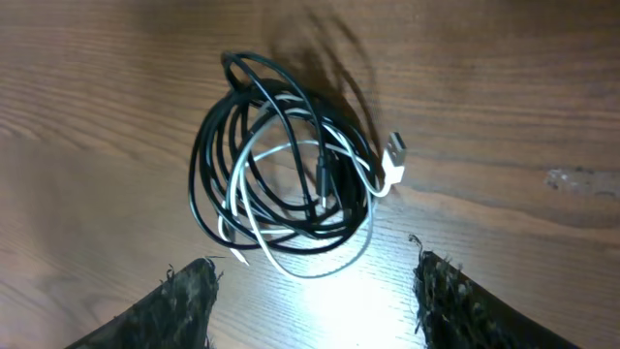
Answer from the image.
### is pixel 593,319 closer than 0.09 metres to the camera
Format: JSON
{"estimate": false}

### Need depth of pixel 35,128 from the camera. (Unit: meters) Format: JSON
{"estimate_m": 0.410}

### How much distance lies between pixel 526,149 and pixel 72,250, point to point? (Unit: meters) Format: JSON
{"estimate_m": 0.527}

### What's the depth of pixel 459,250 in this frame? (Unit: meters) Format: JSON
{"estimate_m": 0.239}

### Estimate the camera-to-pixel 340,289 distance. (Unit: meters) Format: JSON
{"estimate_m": 0.281}

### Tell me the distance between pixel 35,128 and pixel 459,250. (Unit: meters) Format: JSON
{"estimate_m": 0.518}

